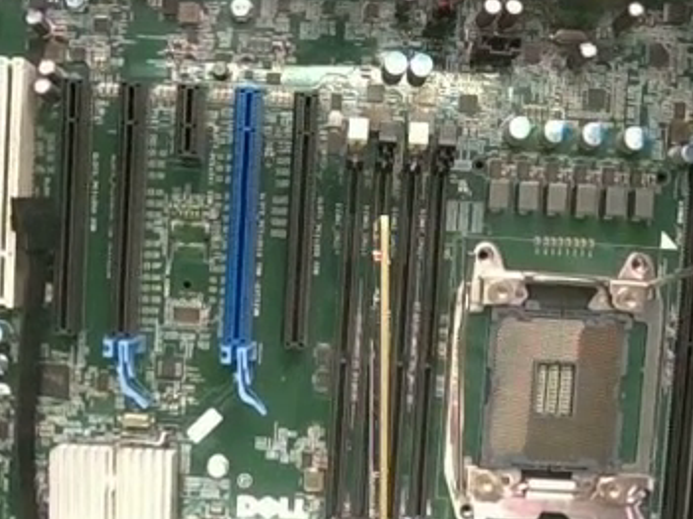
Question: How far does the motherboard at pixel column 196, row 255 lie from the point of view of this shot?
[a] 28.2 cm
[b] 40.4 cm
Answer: a

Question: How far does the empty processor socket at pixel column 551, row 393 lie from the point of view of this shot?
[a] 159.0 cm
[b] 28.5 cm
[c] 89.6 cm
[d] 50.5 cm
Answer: b

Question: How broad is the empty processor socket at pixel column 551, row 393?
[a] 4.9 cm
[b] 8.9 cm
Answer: a

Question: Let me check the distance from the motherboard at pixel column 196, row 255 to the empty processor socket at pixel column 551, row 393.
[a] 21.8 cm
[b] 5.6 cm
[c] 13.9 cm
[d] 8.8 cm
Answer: c

